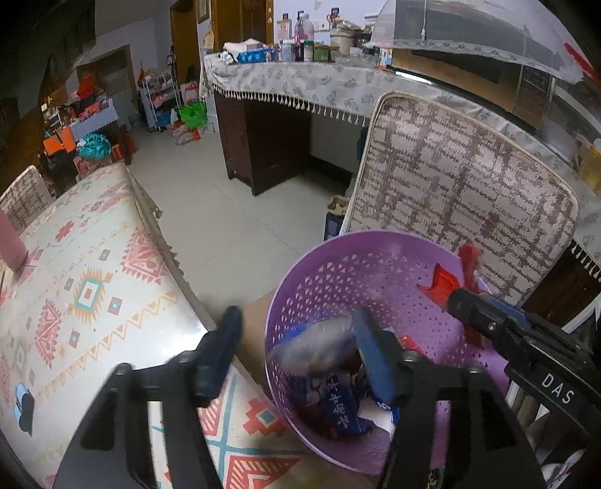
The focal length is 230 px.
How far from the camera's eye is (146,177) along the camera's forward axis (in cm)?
187.3

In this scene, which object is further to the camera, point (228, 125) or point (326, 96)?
point (228, 125)

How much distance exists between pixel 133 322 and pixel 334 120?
1.577 m

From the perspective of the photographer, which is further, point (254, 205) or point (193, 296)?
point (254, 205)

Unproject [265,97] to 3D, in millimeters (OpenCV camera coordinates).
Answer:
(-163, -730, 925)

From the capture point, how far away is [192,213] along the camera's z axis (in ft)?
4.797

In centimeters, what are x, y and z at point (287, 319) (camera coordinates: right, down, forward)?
(-1.0, 6.0, 19.5)

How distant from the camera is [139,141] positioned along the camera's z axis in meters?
2.727

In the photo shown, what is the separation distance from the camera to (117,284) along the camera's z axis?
0.626ft

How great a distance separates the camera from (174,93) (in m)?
2.664

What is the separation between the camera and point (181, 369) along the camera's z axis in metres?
0.065

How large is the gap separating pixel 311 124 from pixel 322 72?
0.907 metres

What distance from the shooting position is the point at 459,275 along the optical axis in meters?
0.197

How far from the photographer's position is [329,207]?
1110 mm

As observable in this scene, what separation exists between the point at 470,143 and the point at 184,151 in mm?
2674

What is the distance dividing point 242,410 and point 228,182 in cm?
176.7

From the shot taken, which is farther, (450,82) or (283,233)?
(283,233)

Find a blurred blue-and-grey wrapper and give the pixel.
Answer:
(319, 344)

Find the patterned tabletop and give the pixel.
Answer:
[75,282]
